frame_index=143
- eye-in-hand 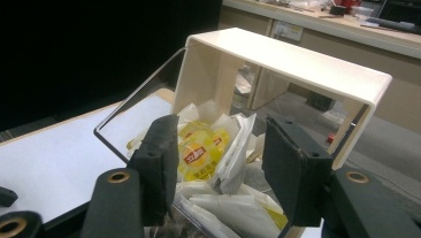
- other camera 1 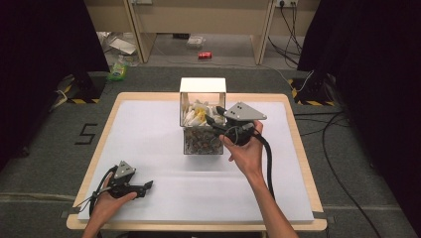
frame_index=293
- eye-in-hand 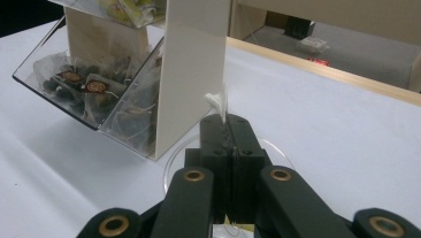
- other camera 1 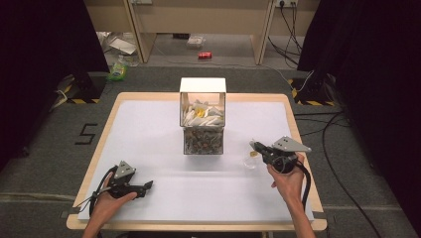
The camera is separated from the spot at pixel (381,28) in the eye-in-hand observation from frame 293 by 127.3 cm.
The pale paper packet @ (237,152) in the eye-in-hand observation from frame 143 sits 12.8 cm from the camera.
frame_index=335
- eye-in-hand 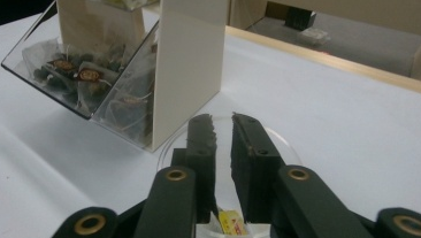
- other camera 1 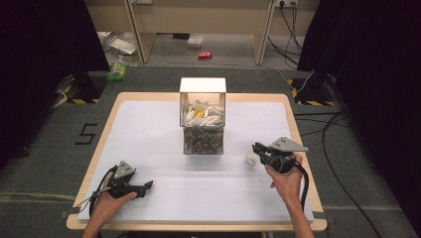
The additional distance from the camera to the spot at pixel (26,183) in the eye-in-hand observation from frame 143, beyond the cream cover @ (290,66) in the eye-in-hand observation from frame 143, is 18.2 cm.
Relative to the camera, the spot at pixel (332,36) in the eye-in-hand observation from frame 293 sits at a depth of 201.3 cm.
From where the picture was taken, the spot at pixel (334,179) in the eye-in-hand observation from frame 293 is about 24.6 cm away.
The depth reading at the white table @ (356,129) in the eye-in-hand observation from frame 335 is 27.6 cm.
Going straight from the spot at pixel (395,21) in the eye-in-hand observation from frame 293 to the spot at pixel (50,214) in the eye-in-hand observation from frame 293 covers 154.4 cm.
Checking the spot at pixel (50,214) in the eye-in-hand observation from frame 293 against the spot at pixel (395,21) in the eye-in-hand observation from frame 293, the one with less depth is the spot at pixel (50,214) in the eye-in-hand observation from frame 293.
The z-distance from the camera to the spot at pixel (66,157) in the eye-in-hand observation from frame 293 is 25.0 cm.
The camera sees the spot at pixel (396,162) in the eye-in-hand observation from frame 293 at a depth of 26.5 cm.
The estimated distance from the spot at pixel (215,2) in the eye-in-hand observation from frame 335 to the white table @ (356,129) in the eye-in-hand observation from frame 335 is 19.9 cm.
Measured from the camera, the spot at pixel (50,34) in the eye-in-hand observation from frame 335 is 23.5 cm away.
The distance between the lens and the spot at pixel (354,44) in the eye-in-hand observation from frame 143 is 128.5 cm.
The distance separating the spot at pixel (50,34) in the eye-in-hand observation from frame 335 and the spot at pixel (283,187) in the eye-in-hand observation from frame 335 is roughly 26.3 cm.
